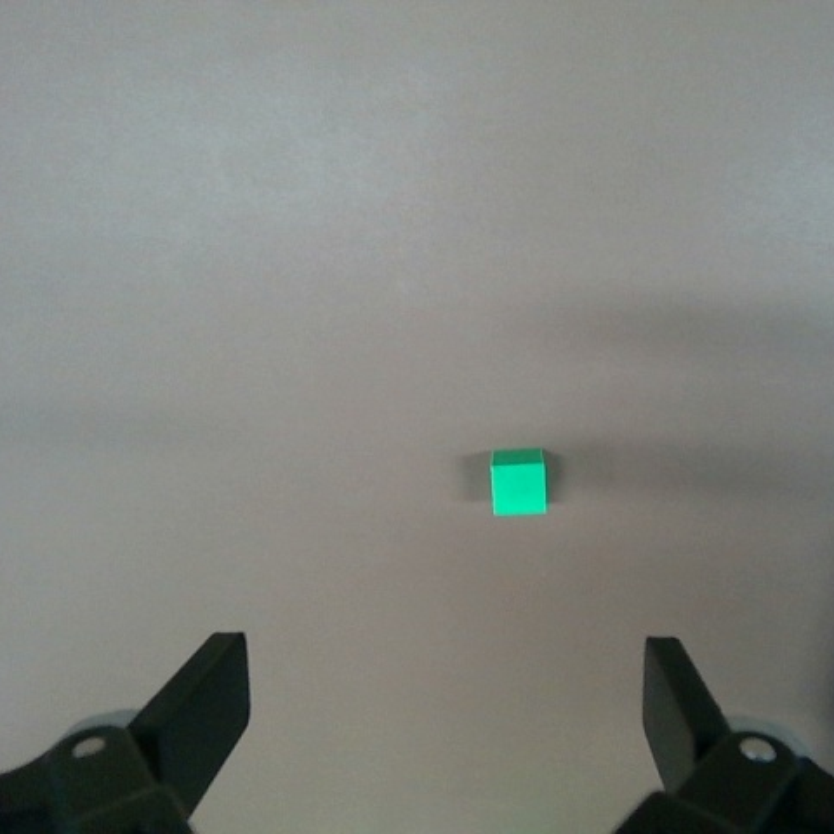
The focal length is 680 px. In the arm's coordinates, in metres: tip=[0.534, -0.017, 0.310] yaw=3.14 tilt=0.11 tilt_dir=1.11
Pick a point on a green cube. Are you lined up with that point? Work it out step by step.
Green cube: at (516, 468)
Spot straight below the gripper: (494, 442)
Gap right in the picture ≈ 0.015 m
Gap up in the picture ≈ -0.013 m
Picture right, in the arm's axes = (cos(yaw), sin(yaw)) = (cos(3.14), sin(3.14)) = (-1.000, 0.002)
Picture up, in the arm's axes = (-sin(yaw), cos(yaw)) = (-0.002, -1.000)
Move = gap right · picture right + gap up · picture up = 0.015 · (-1.000, 0.002) + (-0.013) · (-0.002, -1.000) = (-0.015, 0.013) m
New position = tip + move = (0.534, -0.017) + (-0.015, 0.013) = (0.519, -0.004) m
Length of the move = √((-0.015)² + 0.013²) = 0.01985 m
Lined up (within 0.02 m)? 0.01985 < 0.02, so yes
